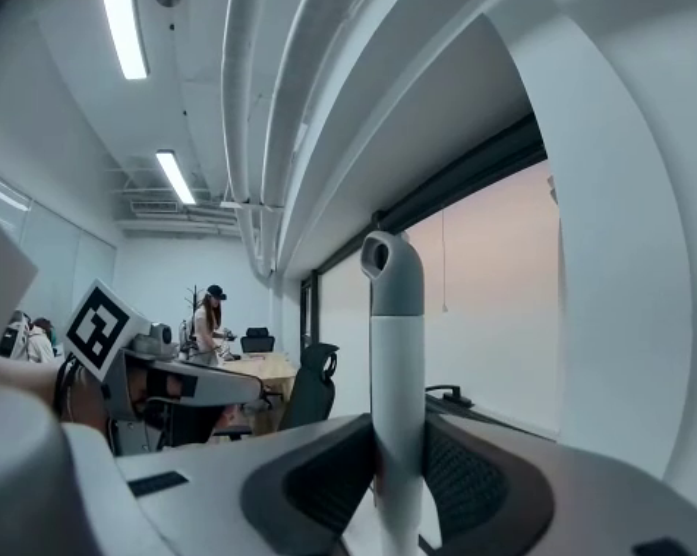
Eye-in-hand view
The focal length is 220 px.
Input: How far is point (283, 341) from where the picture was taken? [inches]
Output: About 145.1in.
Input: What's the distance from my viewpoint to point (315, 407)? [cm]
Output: About 86.7cm.
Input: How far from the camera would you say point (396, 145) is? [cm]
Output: About 66.0cm.
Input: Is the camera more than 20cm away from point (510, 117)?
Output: Yep.
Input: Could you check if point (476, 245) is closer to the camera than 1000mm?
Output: Yep.
